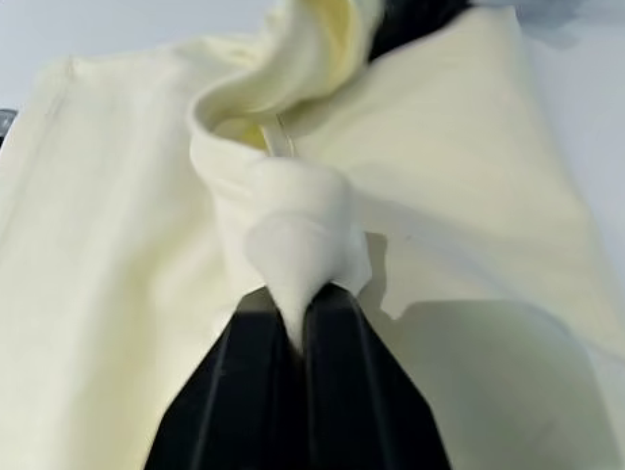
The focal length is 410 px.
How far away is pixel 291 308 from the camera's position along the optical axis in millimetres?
72

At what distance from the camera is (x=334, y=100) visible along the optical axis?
188mm

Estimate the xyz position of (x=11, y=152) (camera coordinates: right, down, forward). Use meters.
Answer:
(-0.167, -0.045, 0.243)

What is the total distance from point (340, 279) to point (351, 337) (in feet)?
0.07

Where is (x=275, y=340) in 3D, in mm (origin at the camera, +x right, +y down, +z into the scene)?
(-6, 17, 66)

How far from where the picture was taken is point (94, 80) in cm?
26.8

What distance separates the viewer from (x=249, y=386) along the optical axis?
60mm

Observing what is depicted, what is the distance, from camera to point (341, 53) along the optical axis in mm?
181

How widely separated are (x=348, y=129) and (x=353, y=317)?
125 mm

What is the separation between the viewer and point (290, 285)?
74 millimetres

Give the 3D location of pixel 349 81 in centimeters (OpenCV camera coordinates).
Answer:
(1.7, -6.7, 19.0)

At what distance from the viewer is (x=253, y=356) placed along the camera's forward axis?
0.06m

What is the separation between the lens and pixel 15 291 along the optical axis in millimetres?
181

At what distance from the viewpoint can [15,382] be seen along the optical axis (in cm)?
15.2
